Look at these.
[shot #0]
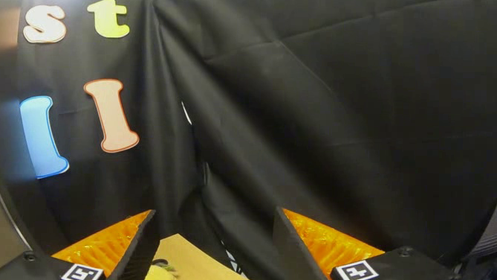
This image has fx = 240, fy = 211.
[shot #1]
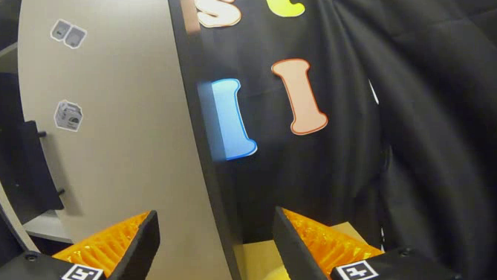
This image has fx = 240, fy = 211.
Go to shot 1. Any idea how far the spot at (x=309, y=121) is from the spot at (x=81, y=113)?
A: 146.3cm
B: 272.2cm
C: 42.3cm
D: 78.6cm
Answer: D: 78.6cm
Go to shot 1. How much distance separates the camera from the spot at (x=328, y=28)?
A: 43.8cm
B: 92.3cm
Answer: B: 92.3cm
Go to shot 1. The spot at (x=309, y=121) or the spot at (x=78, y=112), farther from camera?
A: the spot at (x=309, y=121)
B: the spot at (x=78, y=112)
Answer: A: the spot at (x=309, y=121)
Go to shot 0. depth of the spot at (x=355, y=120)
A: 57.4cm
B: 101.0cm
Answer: A: 57.4cm
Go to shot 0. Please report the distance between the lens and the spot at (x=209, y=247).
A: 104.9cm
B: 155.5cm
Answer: A: 104.9cm
